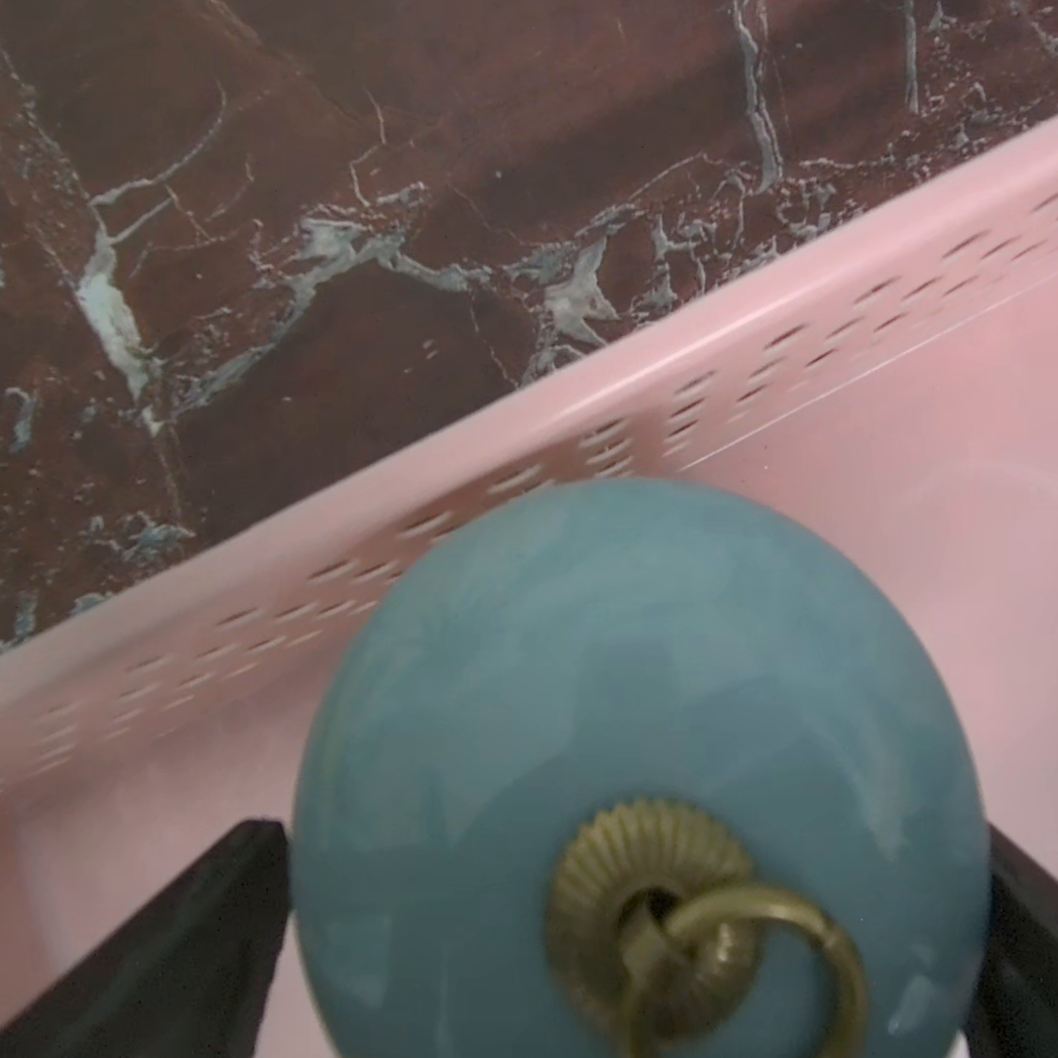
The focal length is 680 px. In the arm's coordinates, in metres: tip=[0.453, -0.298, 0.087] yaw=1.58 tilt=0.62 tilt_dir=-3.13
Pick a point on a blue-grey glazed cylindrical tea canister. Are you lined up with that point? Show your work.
Blue-grey glazed cylindrical tea canister: at (636, 699)
Spot straight below the gripper: (608, 845)
Offset right in the image ≈ 0.003 m
Offset up in the image ≈ 0.023 m
Image right, in the arm's axes = (cos(yaw), sin(yaw)) = (cos(1.58), sin(1.58)) = (-0.009, 1.000)
Image up, in the arm's axes = (-sin(yaw), cos(yaw)) = (-1.000, -0.009)
Move = offset right × image right + offset up × image up = 0.003 × (-0.009, 1.000) + 0.023 × (-1.000, -0.009) = (-0.023, 0.003) m
Goal = tip + move = (0.453, -0.298) + (-0.023, 0.003) = (0.430, -0.295) m
Distance to move = √((-0.023)² + 0.003²) = 0.023 m
Lined up (within 0.02 m)? 0.023 ≥ 0.02, so no
